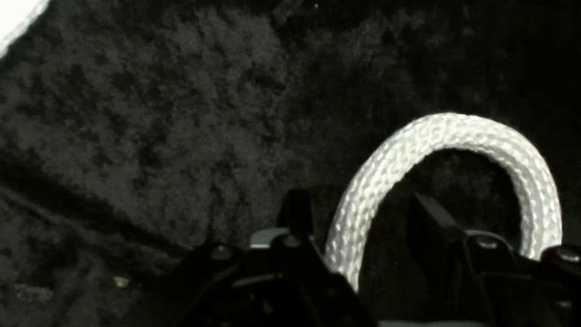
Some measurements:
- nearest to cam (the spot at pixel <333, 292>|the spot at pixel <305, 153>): spot at pixel <333, 292>
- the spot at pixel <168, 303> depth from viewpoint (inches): 3.9
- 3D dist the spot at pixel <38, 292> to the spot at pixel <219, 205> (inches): 2.6
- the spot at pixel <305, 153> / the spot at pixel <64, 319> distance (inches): 4.0
